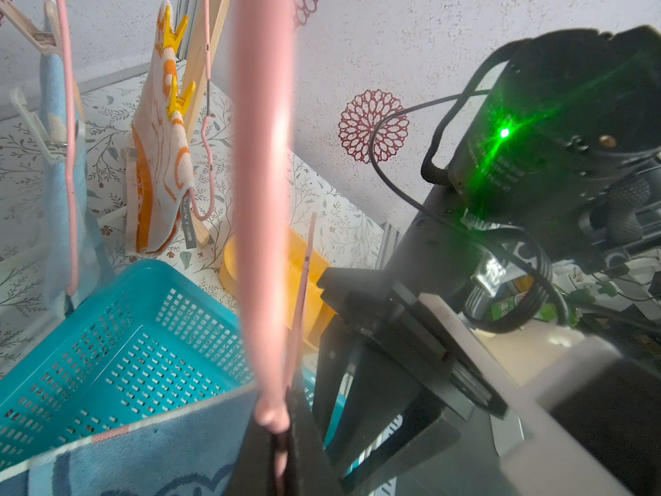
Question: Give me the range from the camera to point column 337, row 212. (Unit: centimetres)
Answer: ~74.1 centimetres

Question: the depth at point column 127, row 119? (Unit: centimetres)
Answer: ~49.7 centimetres

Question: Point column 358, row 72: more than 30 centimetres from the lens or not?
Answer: yes

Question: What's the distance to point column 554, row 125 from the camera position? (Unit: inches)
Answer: ~4.8 inches

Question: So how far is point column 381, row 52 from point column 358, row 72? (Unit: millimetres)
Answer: ~59 millimetres

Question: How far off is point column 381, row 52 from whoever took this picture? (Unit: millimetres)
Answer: ~628 millimetres

